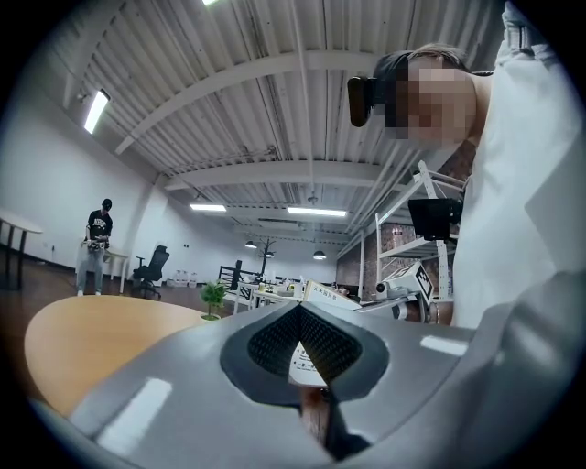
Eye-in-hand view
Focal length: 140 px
Looking through the camera, the surface at [266, 201] is about 3.99 metres away.
The distance from the camera to the surface at [327, 116] comes out to 1.49 metres.
The distance from the camera to the surface at [326, 267] is 4.79 metres.
The range from the camera to the surface at [265, 140] is 2.01 metres.
The estimated distance from the surface at [266, 201] to the surface at [298, 267] is 2.56 metres.
